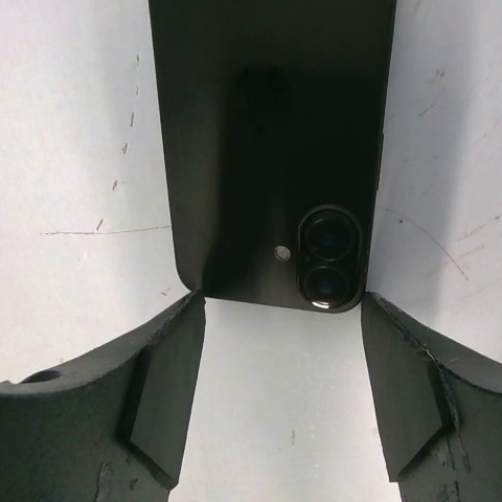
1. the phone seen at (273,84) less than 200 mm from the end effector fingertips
Yes
